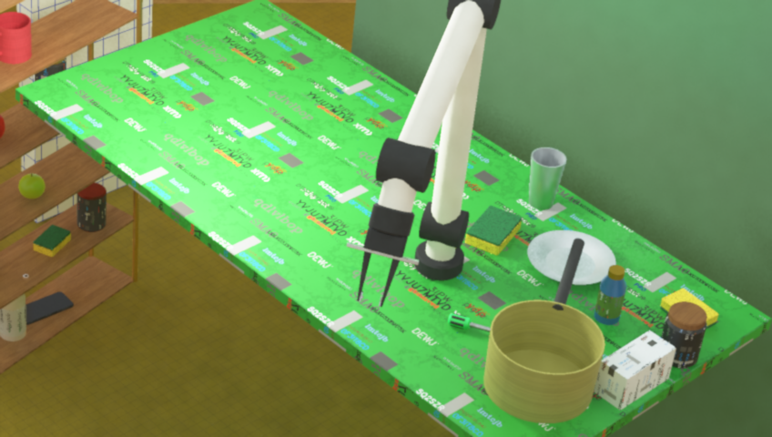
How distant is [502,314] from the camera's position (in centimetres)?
318.3

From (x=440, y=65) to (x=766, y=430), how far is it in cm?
146.5

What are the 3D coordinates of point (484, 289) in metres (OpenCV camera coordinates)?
(0.187, 0.133, 3.410)

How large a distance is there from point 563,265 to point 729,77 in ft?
1.87

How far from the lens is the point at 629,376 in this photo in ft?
10.27

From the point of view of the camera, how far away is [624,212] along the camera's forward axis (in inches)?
160.47

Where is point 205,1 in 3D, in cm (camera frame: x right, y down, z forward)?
(-60.4, -72.6, 603.4)

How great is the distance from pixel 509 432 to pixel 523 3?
4.260ft

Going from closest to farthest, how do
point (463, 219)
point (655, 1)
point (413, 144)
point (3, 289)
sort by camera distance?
point (413, 144) → point (463, 219) → point (655, 1) → point (3, 289)

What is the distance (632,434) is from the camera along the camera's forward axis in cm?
432.7

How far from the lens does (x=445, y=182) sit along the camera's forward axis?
3.30 meters

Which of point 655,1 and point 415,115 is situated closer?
point 415,115

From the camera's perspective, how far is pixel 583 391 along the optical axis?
310.8 centimetres

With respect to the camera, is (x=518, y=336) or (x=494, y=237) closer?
(x=518, y=336)

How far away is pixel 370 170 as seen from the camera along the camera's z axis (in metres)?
3.69

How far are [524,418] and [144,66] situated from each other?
51.33 inches

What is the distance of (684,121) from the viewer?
3.85 m

